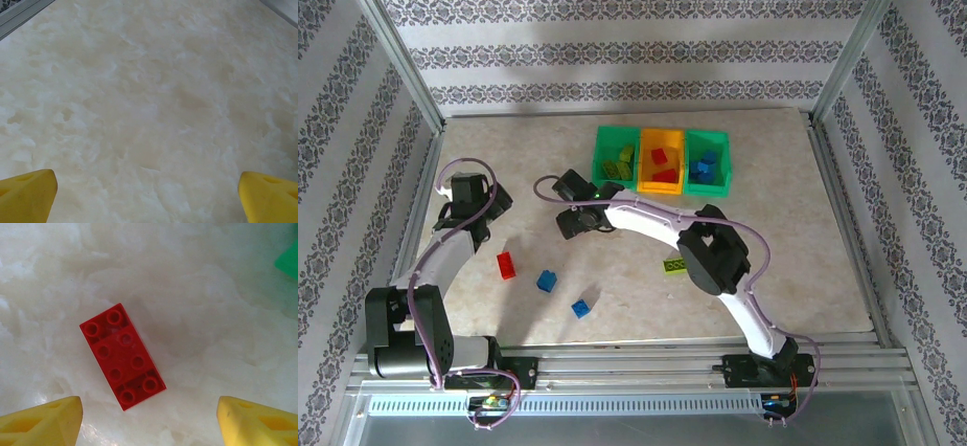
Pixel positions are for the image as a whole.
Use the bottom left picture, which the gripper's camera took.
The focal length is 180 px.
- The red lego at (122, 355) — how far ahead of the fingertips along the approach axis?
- 0.032 m
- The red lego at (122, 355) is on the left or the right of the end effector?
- left
